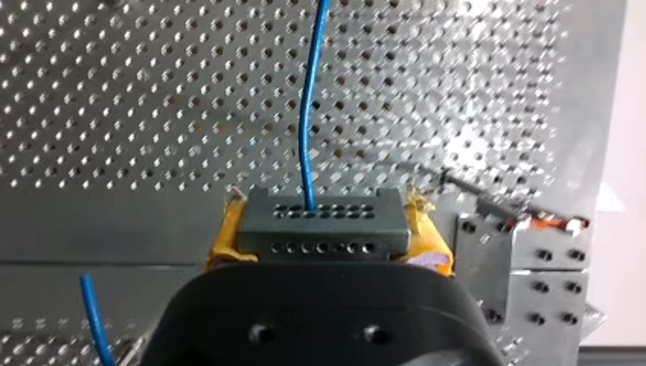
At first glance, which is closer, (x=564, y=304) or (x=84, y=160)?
(x=84, y=160)

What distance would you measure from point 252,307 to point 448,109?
1.119 feet

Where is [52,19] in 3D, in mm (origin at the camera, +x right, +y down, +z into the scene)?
(-214, -134, 363)

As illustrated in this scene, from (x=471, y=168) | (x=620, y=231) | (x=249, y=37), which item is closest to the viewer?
(x=249, y=37)

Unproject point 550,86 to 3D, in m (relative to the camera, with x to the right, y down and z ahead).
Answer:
(0.192, -0.085, 0.383)

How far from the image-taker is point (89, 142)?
38.1cm

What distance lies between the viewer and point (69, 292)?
404 millimetres

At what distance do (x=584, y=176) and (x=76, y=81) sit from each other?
43.4 centimetres

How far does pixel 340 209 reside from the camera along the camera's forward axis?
0.416ft

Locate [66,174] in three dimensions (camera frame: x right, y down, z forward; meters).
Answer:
(-0.215, -0.012, 0.386)

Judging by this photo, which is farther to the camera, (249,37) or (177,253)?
(177,253)

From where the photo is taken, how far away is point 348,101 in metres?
0.381

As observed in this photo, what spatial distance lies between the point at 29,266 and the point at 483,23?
0.437m

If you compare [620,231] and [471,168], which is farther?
[620,231]

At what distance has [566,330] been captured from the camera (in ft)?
1.383

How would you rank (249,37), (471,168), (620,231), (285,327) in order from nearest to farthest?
1. (285,327)
2. (249,37)
3. (471,168)
4. (620,231)

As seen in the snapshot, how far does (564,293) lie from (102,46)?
0.450 metres

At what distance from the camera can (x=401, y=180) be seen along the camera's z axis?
15.54 inches

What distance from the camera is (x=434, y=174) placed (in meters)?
0.394

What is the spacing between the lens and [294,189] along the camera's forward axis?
0.393m

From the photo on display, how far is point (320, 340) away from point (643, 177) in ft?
1.493

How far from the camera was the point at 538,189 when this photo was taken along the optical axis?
39.9cm

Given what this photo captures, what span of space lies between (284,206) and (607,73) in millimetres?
370
